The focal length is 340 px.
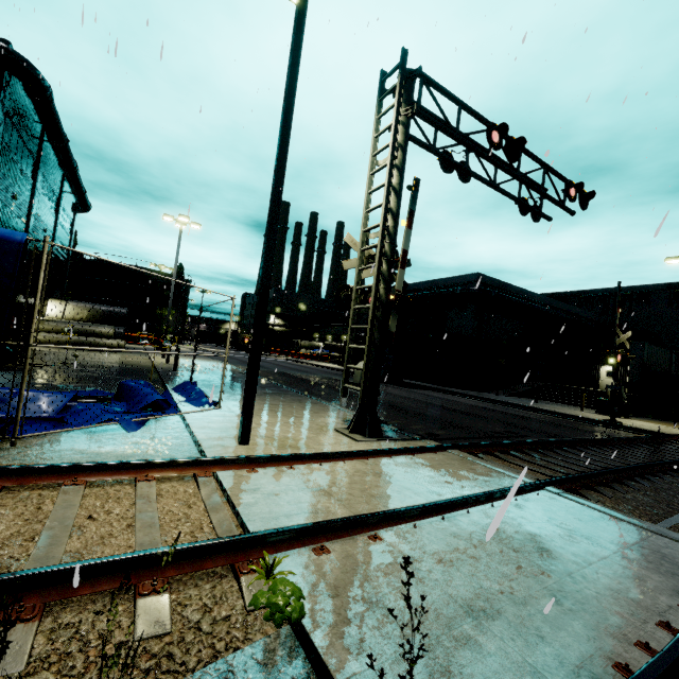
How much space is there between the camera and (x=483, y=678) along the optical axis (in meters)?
2.09

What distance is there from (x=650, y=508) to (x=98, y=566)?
27.5 ft

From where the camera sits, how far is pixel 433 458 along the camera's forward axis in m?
6.83

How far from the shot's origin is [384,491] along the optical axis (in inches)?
190

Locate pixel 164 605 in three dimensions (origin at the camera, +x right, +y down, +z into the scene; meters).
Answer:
(-1.22, 1.86, 2.38)

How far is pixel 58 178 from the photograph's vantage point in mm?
29344

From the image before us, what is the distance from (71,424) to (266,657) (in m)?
5.45

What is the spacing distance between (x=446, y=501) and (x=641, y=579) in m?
1.94

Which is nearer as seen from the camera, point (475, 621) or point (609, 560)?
point (475, 621)

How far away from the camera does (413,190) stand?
1041cm

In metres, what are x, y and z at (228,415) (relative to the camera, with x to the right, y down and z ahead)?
(-2.77, 1.89, 8.47)

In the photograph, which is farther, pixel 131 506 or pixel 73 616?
pixel 131 506

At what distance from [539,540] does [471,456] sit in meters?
3.37

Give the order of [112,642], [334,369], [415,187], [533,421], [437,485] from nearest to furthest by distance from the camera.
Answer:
[112,642], [437,485], [415,187], [533,421], [334,369]

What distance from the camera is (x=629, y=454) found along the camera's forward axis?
35.2ft

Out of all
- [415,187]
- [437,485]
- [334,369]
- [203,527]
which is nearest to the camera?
[203,527]

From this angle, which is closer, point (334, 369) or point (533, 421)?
point (533, 421)

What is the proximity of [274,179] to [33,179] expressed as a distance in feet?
88.5

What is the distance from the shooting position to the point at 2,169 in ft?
60.3

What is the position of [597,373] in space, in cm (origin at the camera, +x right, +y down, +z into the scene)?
(2623, 350, 3447)

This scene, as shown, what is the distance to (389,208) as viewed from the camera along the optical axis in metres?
8.05

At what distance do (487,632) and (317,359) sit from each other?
59.4 metres

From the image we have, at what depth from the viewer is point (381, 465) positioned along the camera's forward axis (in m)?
6.01
